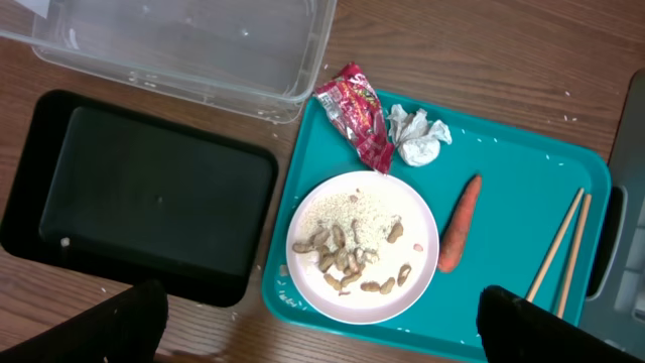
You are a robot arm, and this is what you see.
The estimate for the length of the red wrapper at (348,99) is 12.1cm.
From the black tray at (137,186) to the red wrapper at (348,99) it is 27.4cm.
To fit around the red wrapper at (348,99), the fingers should spread 5.5cm.
Side to side, the width of the plate at (350,309) is about 18.6cm.
